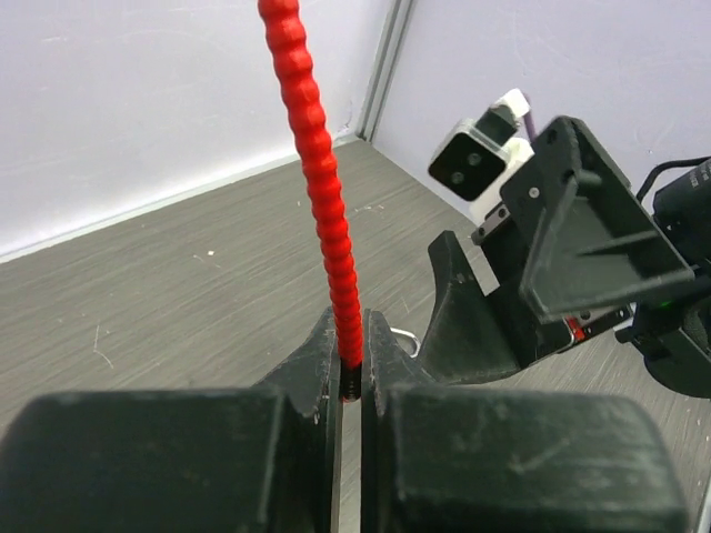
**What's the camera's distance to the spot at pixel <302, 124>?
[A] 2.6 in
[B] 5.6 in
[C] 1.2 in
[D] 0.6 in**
A

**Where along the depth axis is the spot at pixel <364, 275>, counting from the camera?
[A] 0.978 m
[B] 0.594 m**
B

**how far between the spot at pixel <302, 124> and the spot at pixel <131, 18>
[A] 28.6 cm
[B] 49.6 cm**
B

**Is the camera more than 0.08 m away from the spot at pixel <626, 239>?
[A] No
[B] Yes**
B

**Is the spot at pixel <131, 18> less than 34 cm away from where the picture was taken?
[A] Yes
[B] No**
B

